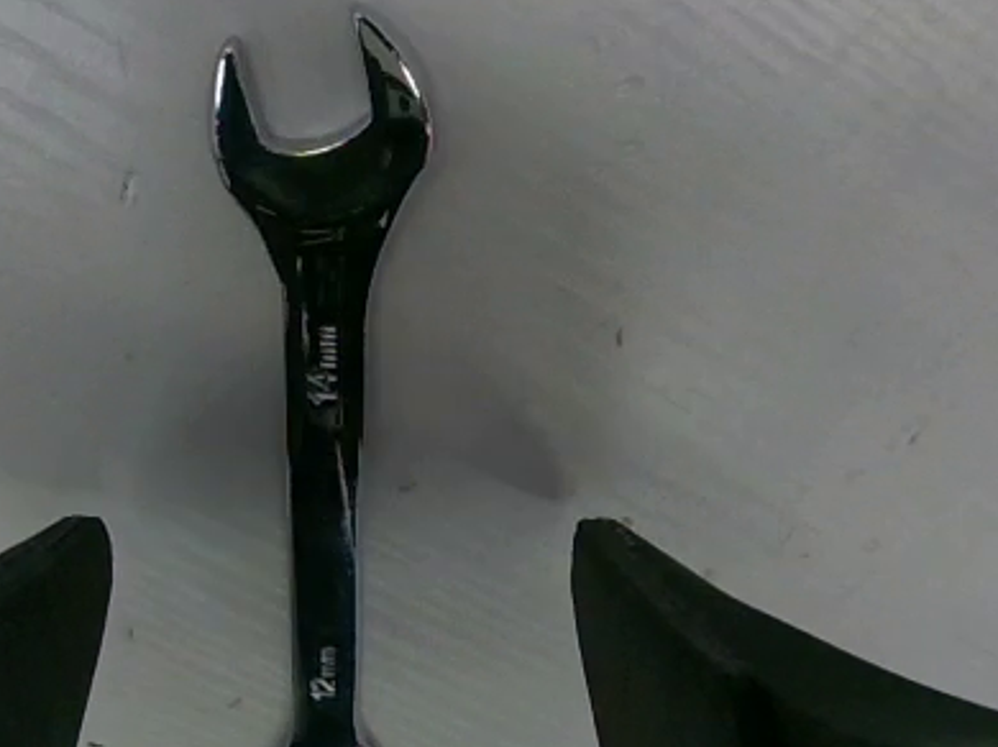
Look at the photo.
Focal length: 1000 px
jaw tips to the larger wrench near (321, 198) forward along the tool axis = 1.2 in.
